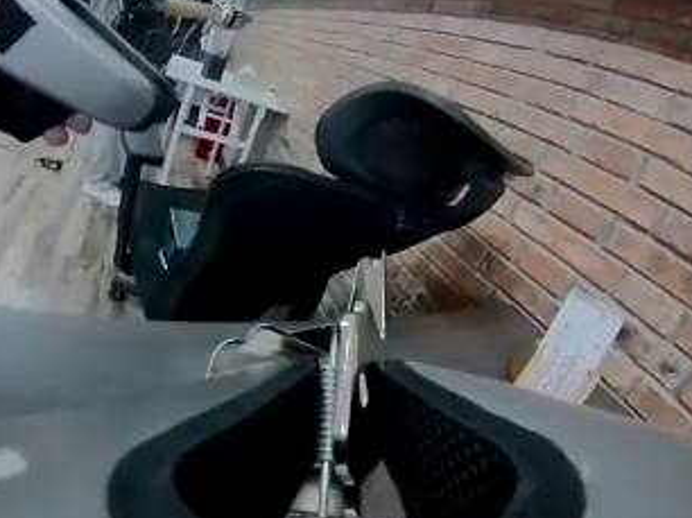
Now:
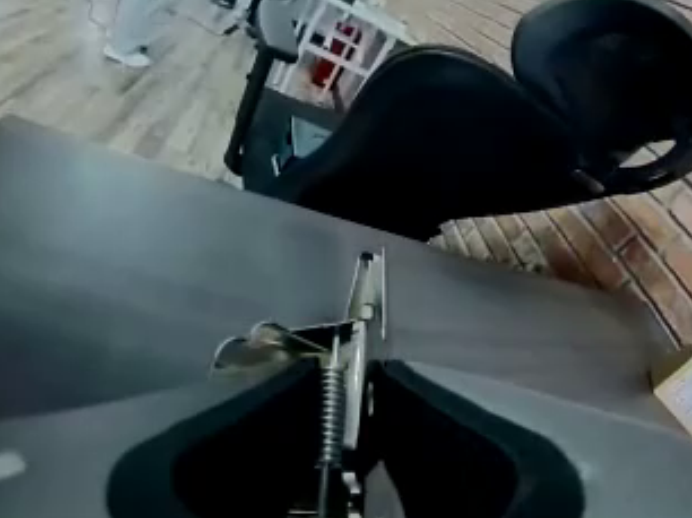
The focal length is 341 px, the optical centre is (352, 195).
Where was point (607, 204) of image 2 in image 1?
[462, 230]
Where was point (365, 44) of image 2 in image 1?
[239, 117]
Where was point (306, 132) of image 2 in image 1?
[186, 221]
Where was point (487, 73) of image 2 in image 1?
[294, 177]
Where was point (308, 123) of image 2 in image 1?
[187, 211]
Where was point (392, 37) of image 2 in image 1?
[262, 107]
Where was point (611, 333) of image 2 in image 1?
[466, 348]
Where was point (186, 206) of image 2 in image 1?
[72, 339]
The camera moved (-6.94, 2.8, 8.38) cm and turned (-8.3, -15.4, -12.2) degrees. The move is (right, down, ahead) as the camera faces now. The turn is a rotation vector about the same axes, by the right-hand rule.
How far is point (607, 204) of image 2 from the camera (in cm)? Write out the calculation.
Same point in image 1: (462, 230)
Lens distortion: too large to triangulate
Depth ~ 56.7 cm
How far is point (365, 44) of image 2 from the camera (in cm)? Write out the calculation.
Same point in image 1: (239, 117)
Lens distortion: too large to triangulate
Depth ~ 161.6 cm
